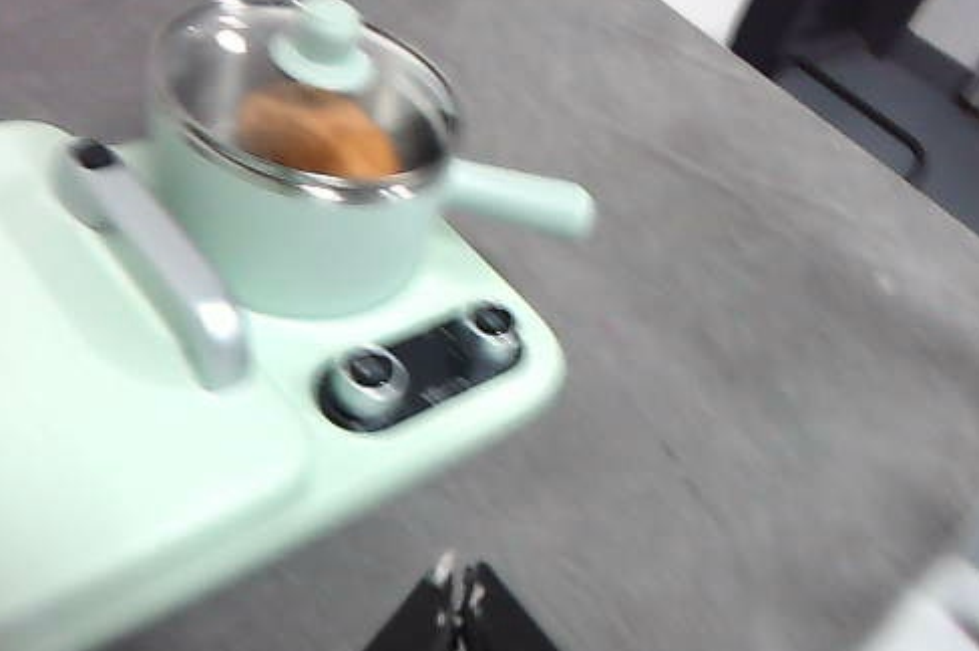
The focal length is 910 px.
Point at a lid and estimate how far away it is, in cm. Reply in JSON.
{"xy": [290, 89], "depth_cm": 44.6}
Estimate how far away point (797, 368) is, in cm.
66.9
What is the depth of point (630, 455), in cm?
56.4
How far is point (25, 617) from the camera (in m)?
0.318
